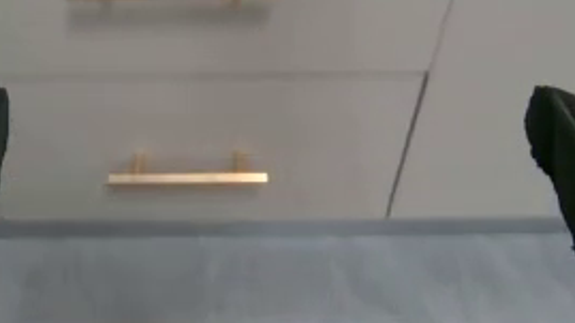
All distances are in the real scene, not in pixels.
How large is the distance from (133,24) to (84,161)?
0.209m

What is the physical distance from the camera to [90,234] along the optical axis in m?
0.884

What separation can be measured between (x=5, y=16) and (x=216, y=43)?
182 millimetres

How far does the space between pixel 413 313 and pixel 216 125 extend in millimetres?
331

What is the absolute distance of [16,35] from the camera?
0.578 metres

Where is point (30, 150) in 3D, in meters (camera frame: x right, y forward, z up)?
(-0.271, 0.711, 0.010)

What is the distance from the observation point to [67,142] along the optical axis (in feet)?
2.316

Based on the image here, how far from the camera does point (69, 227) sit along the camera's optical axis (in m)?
0.886

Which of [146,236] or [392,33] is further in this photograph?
[146,236]

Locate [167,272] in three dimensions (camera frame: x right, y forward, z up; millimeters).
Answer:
(-149, 852, -136)

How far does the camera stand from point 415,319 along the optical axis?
0.832 metres

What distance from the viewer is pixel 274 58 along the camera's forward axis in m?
0.636

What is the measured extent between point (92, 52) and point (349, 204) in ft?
1.186

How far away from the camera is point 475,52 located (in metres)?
0.651

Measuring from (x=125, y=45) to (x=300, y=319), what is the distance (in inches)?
15.47

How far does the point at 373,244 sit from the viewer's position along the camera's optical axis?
88.7 centimetres

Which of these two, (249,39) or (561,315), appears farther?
(561,315)

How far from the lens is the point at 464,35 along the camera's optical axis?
63.2 cm

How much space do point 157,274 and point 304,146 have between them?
25.9 centimetres

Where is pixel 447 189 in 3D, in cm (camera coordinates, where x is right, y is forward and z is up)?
(17.6, 80.7, -3.1)
